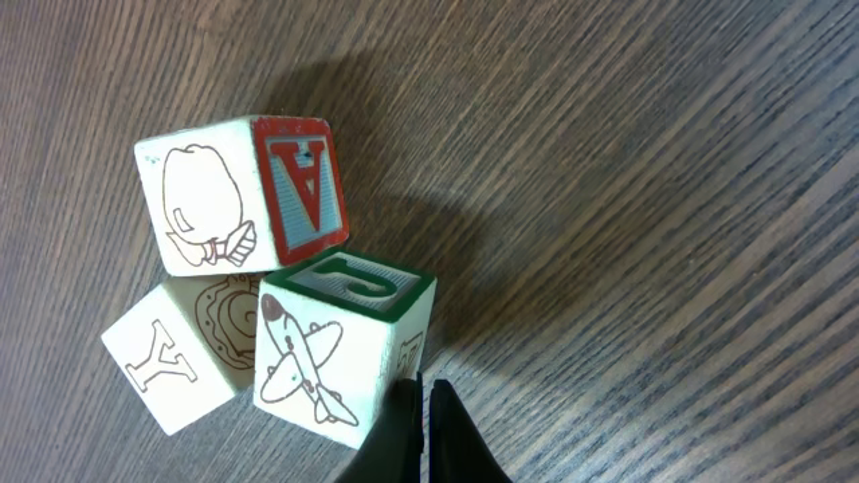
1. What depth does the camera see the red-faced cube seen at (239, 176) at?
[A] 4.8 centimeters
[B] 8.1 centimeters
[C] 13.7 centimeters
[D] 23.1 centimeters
[B]
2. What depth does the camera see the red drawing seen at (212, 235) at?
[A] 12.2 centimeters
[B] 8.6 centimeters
[B]
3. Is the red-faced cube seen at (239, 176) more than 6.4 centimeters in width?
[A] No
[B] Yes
[A]
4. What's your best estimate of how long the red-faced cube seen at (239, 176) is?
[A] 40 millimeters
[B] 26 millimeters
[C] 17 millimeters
[A]
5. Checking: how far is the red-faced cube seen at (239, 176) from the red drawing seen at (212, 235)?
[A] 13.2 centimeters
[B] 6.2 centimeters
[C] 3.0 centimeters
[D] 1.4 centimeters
[D]
